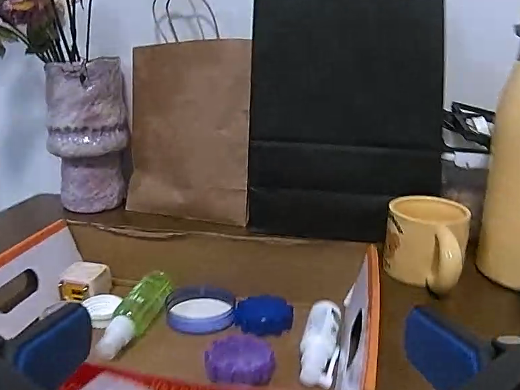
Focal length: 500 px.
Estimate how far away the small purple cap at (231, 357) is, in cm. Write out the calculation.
Actual size: about 5.5 cm
Endpoints: (204, 356), (276, 361)
Size in pixels = sqrt((276 - 204)^2 + (361 - 356)^2) = 72 px
Distance from the camera = focal length * actual size / size in pixels = 500 * 5.5 / 72 = 38.2 cm
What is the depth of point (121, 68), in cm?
76.9
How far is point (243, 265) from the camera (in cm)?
48.8
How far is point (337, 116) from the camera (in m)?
0.630
